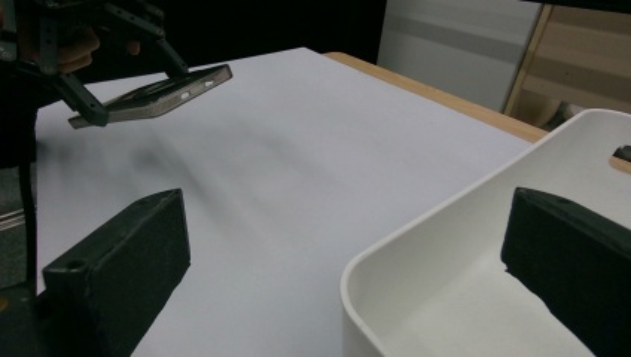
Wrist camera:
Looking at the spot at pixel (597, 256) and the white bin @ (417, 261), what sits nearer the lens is the spot at pixel (597, 256).
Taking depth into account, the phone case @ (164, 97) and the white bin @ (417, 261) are 186 millimeters apart.
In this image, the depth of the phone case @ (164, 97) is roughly 212 millimeters.
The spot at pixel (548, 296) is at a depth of 77 millimeters.
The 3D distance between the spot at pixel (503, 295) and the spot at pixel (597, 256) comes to 186 millimeters.
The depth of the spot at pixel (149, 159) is 358 millimeters.
